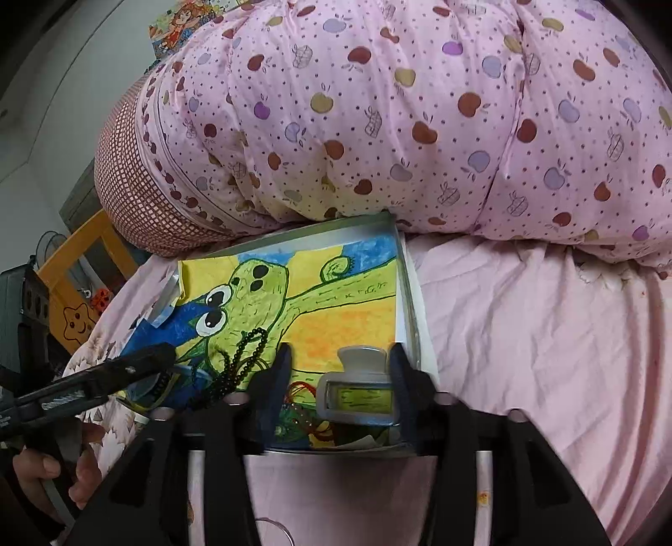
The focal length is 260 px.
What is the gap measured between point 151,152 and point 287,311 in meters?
0.289

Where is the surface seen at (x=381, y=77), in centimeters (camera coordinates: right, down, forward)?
(3.3, -15.9, 15.0)

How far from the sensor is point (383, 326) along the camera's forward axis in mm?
225

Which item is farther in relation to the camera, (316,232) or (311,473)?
(316,232)

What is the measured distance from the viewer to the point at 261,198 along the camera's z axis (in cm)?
28.5

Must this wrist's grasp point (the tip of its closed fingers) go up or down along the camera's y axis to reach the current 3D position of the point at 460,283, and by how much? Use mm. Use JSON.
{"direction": "up", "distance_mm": 36}

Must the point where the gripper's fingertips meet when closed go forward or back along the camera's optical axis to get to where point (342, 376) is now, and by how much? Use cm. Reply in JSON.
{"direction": "forward", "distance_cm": 3.9}

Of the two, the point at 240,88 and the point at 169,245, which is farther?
the point at 169,245

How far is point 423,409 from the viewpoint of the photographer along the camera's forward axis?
7.5cm

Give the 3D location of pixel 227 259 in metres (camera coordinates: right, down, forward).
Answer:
(-0.164, -0.035, 0.356)

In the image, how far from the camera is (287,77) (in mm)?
169

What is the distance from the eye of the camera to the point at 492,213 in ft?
0.655

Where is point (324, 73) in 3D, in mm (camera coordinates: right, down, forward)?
(-12, -172, 160)

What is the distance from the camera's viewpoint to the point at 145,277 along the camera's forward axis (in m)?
0.475

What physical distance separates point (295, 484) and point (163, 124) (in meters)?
0.398

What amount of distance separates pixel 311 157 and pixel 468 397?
238 mm

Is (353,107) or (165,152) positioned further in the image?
(165,152)

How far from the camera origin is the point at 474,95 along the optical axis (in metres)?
0.131

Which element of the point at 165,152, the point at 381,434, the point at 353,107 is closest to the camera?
the point at 381,434

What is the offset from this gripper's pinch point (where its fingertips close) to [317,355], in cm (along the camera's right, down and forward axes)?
(-2.0, 2.8, 9.4)

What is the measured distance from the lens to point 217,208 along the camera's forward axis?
0.316m

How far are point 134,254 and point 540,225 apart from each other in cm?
81.7

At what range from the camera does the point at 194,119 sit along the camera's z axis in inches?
8.42

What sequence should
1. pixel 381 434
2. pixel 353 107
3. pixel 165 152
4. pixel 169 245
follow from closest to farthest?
pixel 381 434, pixel 353 107, pixel 165 152, pixel 169 245

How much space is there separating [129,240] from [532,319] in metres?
0.712

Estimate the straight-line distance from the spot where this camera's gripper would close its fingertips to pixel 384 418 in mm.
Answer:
55

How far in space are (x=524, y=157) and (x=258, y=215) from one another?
33.6cm
